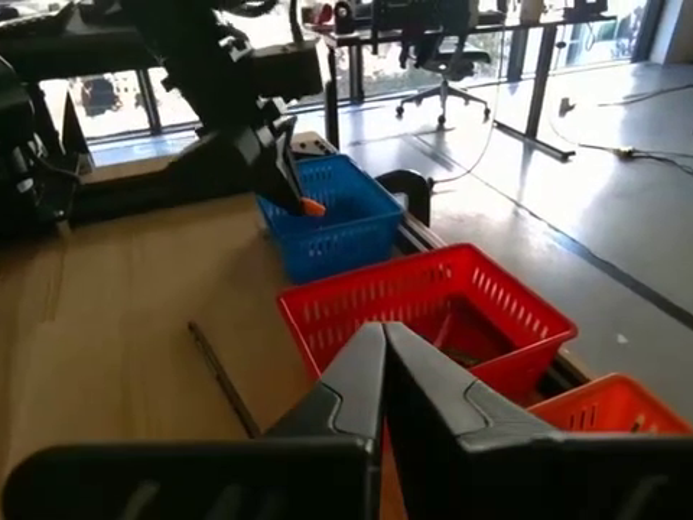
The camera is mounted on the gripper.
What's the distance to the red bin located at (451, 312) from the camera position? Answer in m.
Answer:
0.35 m.
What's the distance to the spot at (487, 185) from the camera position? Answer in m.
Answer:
2.43 m.
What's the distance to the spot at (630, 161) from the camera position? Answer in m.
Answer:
2.62 m.
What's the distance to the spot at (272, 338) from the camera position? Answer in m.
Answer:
0.35 m.
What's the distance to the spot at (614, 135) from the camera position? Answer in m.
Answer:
2.95 m.
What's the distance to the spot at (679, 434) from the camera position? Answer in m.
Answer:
0.21 m.
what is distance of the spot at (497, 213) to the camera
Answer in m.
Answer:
2.18 m.
